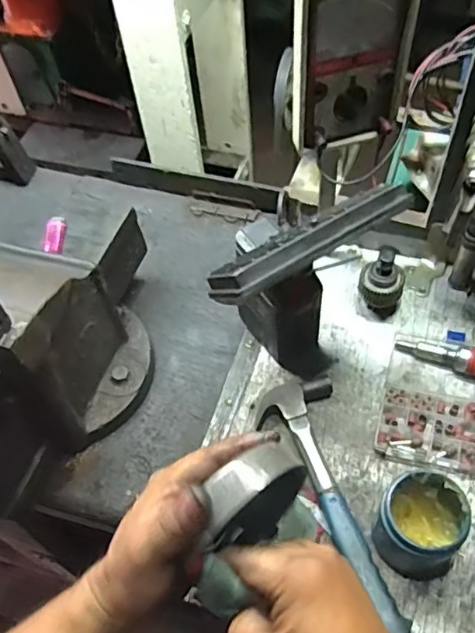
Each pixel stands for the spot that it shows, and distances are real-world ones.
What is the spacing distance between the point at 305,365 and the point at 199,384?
16.0cm

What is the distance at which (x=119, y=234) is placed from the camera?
80.9 centimetres

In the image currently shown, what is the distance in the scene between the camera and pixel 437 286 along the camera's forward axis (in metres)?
0.842

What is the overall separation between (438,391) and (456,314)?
13.9cm

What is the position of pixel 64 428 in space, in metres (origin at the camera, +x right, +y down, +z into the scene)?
(-0.223, 0.146, 0.710)

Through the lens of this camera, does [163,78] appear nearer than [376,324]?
No

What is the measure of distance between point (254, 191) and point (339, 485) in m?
0.554

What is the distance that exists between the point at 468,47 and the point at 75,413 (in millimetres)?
638

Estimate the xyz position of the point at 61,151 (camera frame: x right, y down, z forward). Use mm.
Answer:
(-422, -391, 1417)

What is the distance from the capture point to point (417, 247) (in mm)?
862

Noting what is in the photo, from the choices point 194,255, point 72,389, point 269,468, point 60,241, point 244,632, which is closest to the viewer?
point 244,632

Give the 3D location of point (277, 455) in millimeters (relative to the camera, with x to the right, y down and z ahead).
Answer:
(27, 94, 362)

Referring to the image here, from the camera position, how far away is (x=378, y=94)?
64.9 centimetres

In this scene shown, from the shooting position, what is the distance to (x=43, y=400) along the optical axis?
2.191ft

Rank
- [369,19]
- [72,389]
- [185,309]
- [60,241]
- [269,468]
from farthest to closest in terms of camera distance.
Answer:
[185,309], [60,241], [72,389], [369,19], [269,468]

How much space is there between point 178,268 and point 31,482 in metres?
0.435

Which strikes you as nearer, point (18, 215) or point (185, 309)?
point (185, 309)

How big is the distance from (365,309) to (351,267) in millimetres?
87

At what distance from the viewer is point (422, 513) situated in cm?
59.9

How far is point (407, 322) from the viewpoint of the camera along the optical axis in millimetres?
808

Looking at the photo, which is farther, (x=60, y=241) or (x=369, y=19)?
(x=60, y=241)

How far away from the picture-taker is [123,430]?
77.3cm

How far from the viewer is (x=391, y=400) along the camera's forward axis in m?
0.719
